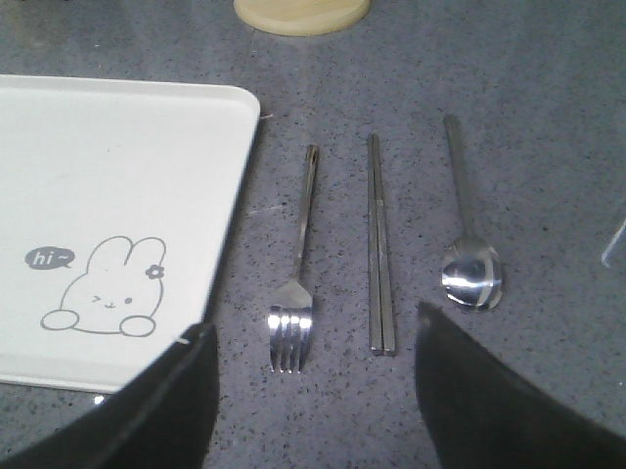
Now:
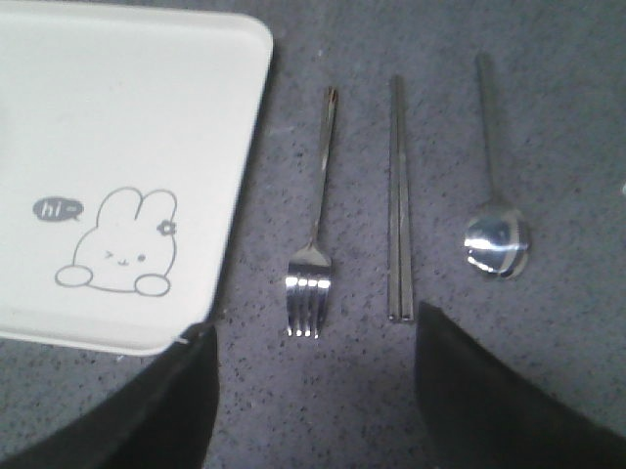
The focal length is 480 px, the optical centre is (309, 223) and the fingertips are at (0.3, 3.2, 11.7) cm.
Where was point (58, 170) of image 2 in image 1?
[52, 223]
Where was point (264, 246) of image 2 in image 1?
[248, 287]
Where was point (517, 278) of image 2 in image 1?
[495, 310]
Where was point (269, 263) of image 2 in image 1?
[253, 302]
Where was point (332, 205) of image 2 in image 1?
[314, 247]
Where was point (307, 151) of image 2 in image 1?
[291, 201]
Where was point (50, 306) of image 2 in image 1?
[33, 349]
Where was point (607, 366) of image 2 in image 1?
[590, 391]
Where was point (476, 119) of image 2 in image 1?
[447, 170]
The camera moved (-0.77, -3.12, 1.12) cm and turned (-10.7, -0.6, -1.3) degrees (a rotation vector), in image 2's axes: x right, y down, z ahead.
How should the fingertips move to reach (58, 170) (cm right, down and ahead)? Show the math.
Match in image 1: (52, 223)
Lens distortion: small
Without the rotation = (52, 223) rotated by (10.7, 0.6, 1.3) degrees = (55, 127)
Parallax in y = 127 - 170 = -43 px
Pixels from centre = 127 - 223 = -96 px
Depth = (focal length * move down - pixels from centre * move ahead) / parallax = (480 * (-3.12) - (-96) * 1.12) / (-43) = (-1497.6 - (-107.52)) / (-43) = -1390.08 / (-43) = 32.3 cm
Right of the camera: about -16.7 cm
Down from the camera: about -3.5 cm
From the fingertips = (right, down, depth) - fingertips = (-16.7, -3.5, 32.3) - (0.3, 3.2, 11.7) = (-17.0, -6.7, 20.6) cm
Between the fingers? no
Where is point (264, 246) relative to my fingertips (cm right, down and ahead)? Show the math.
Match in image 1: (248, 287)
Lens distortion: small
Without the rotation = (248, 287) rotated by (10.7, 0.6, 1.3) degrees = (253, 196)
Parallax in y = 196 - 246 = -50 px
Pixels from centre = 196 - 223 = -27 px
Depth = (focal length * move down - pixels from centre * move ahead) / parallax = (480 * (-3.12) - (-27) * 1.12) / (-50) = (-1497.6 - (-30.24)) / (-50) = -1467.36 / (-50) = 29.3 cm
Right of the camera = (x - centre x) * depth / focal length = (264 - 309) * 29.3 / 480 = -2.7 cm
Down from the camera = (y - centre y) * depth / focal length = (246 - 223) * 29.3 / 480 = 1.4 cm
From the fingertips = (right, down, depth) - fingertips = (-2.7, 1.4, 29.3) - (0.3, 3.2, 11.7) = (-3.0, -1.8, 17.6) cm
Between the fingers? no
